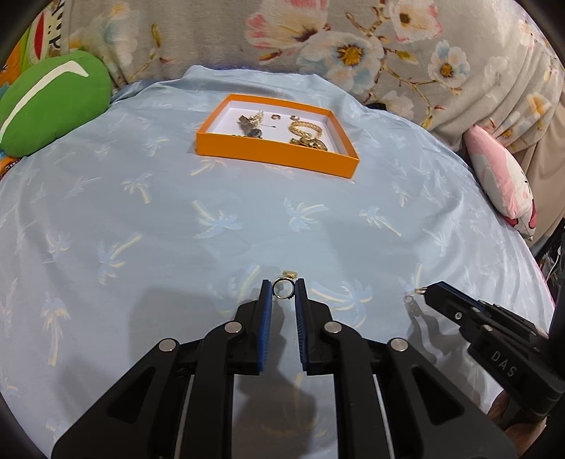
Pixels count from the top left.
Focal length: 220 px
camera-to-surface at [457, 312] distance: 105 millimetres.
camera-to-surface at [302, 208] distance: 213 millimetres.
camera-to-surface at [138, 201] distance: 175 millimetres.
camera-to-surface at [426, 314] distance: 152 millimetres.
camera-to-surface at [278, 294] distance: 132 millimetres.
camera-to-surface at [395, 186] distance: 294 millimetres.
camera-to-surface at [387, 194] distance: 272 millimetres.
